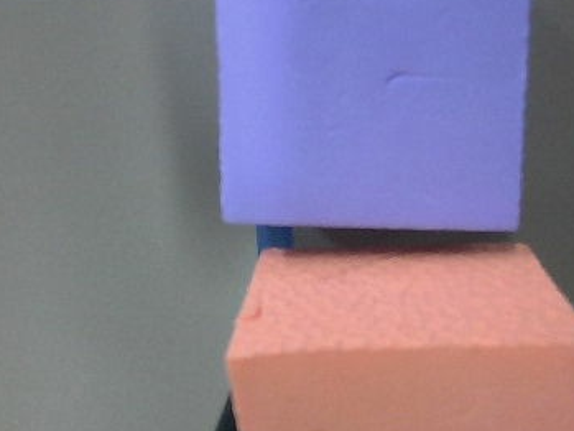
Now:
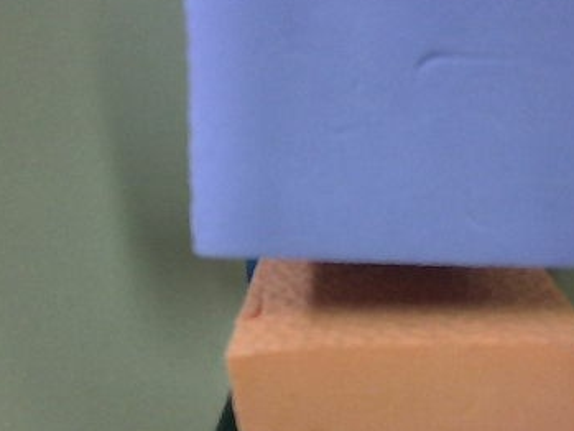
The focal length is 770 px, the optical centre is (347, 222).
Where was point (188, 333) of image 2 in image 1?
[210, 295]
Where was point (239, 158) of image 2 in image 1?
[257, 149]
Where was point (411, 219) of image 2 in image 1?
[383, 193]
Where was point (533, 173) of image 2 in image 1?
[471, 159]
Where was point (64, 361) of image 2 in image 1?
[108, 319]
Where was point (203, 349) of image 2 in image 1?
[222, 309]
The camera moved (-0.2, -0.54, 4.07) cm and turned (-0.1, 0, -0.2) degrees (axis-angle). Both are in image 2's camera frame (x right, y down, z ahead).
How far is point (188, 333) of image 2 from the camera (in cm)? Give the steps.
Same point in image 1: (210, 295)
Lens distortion: small
Without the rotation = (210, 295) rotated by (0.1, 0, 0.2) degrees = (210, 293)
Parallax in y = 293 - 333 = -40 px
Pixels from centre = 293 - 222 = 71 px
Depth = (focal length × move down - pixels from centre × move ahead) / parallax = (770 × (-0.54) - 71 × 4.07) / (-40) = (-415.8 - 288.97) / (-40) = -704.77 / (-40) = 17.6 cm
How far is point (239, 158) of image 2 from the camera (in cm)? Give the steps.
Same point in image 1: (257, 149)
Lens distortion: small
Without the rotation = (257, 149) rotated by (0.1, 0, 0.2) degrees = (257, 147)
Parallax in x = 257 - 239 = 18 px
Pixels from centre = 257 - 347 = -90 px
Depth = (focal length × move right - pixels from centre × move ahead) / parallax = (770 × (-0.2) - (-90) × 4.07) / 18 = (-154 - (-366.3)) / 18 = 212.3 / 18 = 11.8 cm
